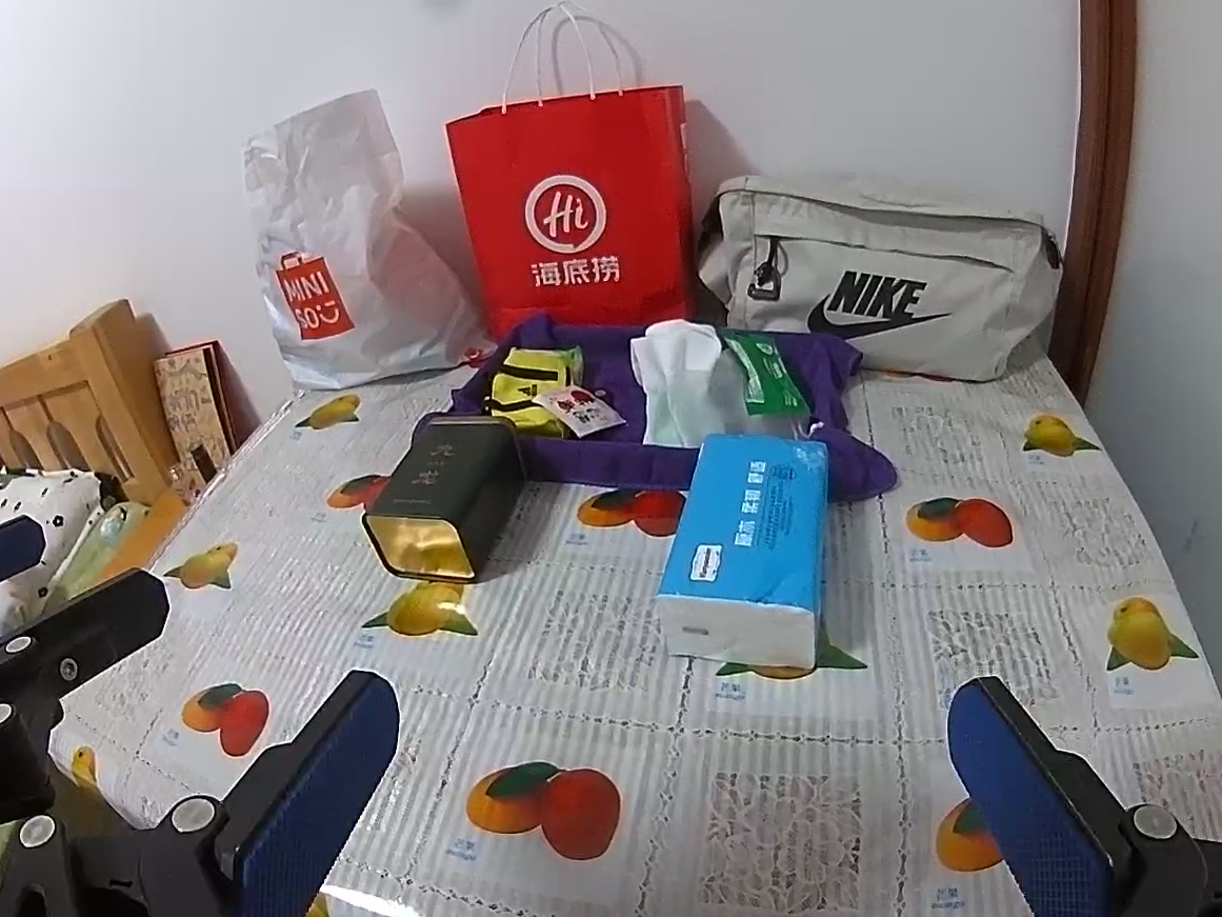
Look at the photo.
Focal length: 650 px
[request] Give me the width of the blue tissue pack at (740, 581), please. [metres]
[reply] 0.086 metres
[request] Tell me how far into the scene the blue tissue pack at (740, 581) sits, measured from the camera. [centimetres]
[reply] 35.2 centimetres
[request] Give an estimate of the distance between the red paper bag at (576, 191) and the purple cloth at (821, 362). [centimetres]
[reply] 29.8 centimetres
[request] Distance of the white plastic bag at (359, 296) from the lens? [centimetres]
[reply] 59.3 centimetres
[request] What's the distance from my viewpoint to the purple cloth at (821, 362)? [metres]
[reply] 0.586 metres
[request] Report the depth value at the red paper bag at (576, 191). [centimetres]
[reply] 59.8 centimetres
